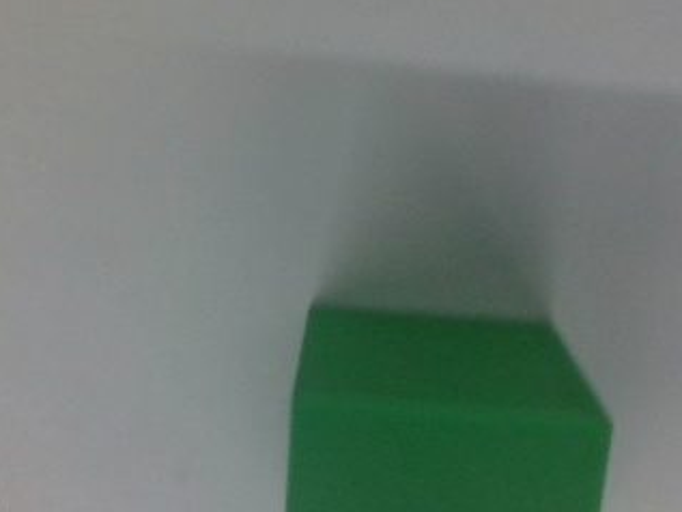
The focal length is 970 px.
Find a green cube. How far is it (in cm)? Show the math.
Position in the image: (450, 424)
Opposite edges: (290, 487), (599, 505)
Size in pixels = sqrt((599 - 290)^2 + (505 - 487)^2) = 310 px
True size ≈ 4.8 cm
Depth = focal length * true size / size in pixels = 970 * 4.8 / 310 = 15.0 cm
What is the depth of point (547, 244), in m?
0.190
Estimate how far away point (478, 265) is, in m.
0.191
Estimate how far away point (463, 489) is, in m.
0.151
